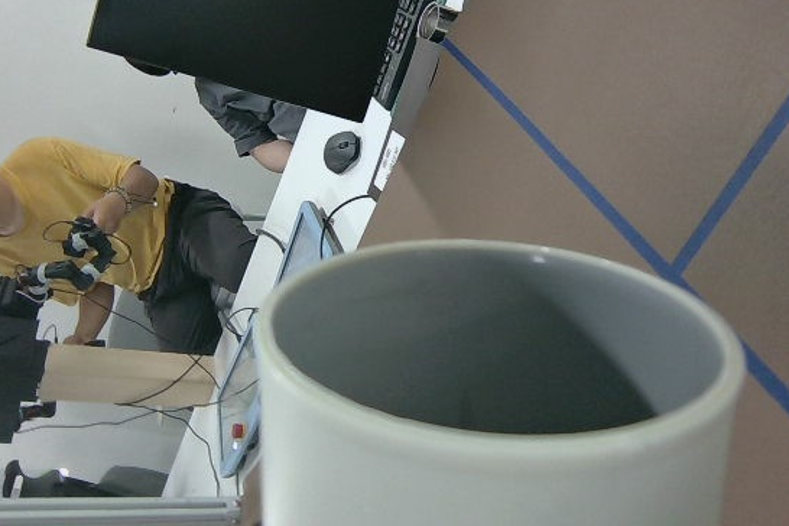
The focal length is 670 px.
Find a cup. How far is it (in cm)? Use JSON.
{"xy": [461, 382], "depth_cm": 15.5}
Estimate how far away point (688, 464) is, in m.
0.094
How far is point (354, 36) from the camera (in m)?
0.794
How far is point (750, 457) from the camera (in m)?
0.349
